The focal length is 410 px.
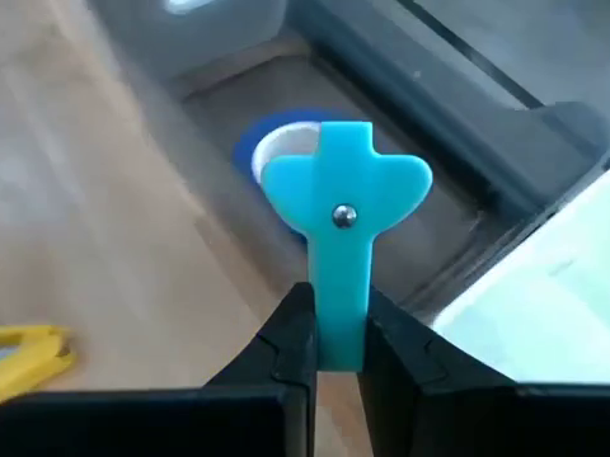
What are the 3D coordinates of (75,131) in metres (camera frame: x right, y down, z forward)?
(-0.130, -0.055, 0.231)

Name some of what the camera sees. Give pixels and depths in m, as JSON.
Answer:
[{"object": "light-blue staple remover", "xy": [341, 208], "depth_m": 0.082}]

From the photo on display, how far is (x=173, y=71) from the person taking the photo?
0.839ft

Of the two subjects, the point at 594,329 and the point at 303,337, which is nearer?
the point at 303,337

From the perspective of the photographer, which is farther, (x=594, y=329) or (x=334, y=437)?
(x=594, y=329)

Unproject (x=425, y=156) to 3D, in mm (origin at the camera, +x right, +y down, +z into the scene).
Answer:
(71, -42, 242)

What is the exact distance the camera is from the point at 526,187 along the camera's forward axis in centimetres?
20.9

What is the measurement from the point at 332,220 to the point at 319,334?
0.081 ft

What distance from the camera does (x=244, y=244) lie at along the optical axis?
0.21 meters

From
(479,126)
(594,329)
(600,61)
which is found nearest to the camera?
(594,329)

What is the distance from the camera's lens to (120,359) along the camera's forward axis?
0.17m

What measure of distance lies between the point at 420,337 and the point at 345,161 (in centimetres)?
3.6

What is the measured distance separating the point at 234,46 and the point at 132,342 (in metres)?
0.20

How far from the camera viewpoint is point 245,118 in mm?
247

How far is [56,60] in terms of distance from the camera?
25.5cm

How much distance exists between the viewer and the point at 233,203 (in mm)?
218

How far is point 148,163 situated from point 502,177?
191 millimetres

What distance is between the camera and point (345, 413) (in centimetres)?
17.4
